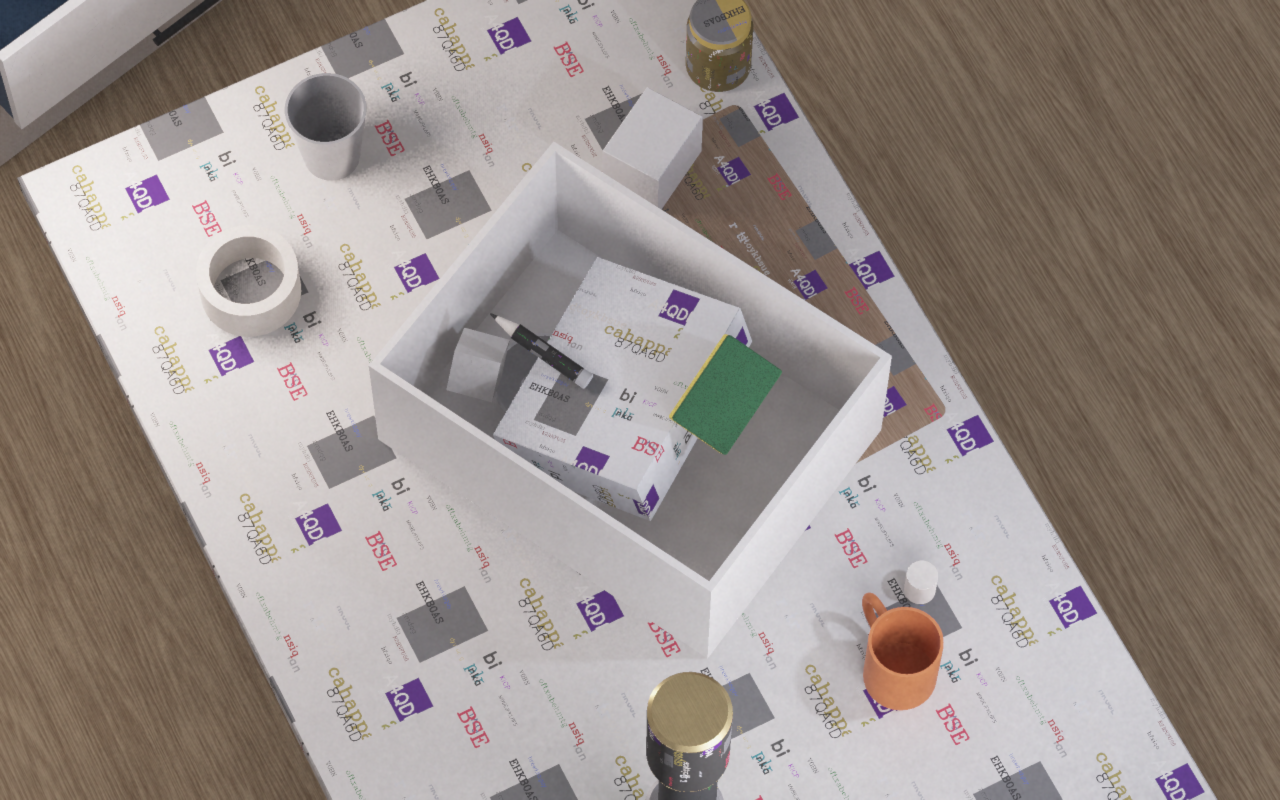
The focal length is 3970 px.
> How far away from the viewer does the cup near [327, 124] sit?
Roughly 4.07 m.
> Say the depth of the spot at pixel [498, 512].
Around 3.89 m.
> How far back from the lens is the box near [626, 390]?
About 3.83 m.
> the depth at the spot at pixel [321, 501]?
Looks like 3.91 m.
